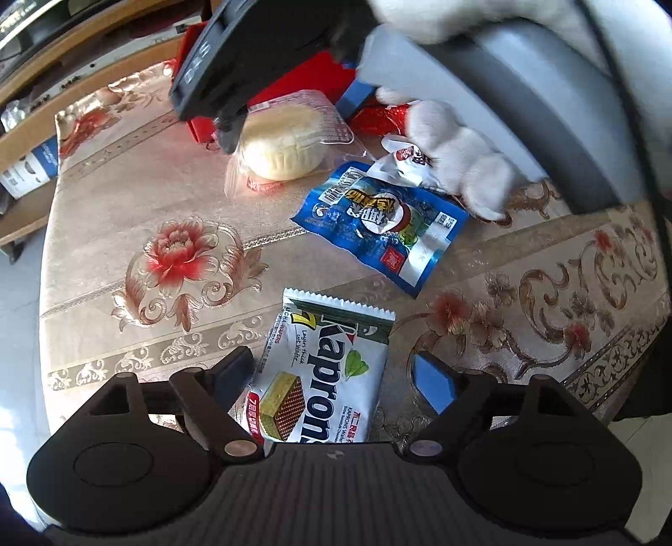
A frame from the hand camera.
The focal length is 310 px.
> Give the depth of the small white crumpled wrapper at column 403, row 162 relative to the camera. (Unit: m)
Roughly 0.200 meters.
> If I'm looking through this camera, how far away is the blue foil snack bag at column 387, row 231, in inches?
About 6.9 inches.
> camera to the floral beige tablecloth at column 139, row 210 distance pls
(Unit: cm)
Close to 19.9 centimeters.
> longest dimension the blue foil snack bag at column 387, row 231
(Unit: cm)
Maybe 8.5 centimeters.
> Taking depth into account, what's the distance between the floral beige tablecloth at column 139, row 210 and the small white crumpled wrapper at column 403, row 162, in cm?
It's about 19.7 centimeters.
